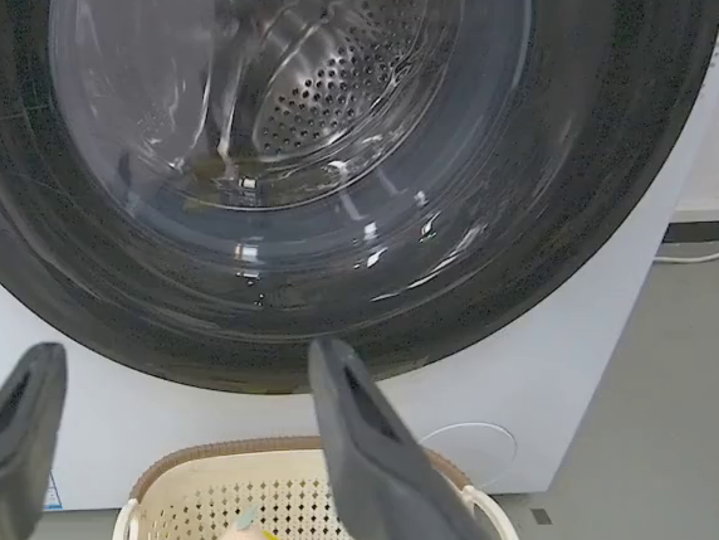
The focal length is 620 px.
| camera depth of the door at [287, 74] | 17.8 inches |
